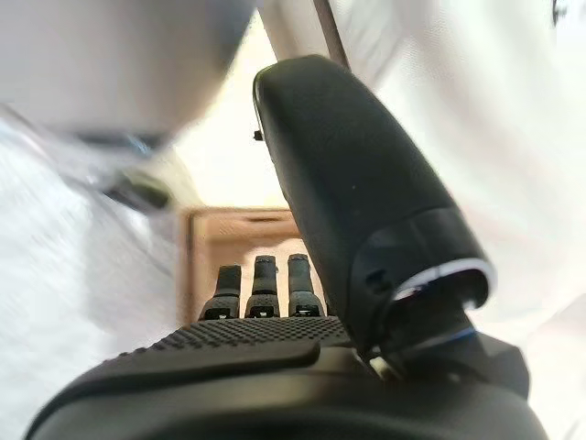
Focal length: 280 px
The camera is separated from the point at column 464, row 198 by 49.8 centimeters.
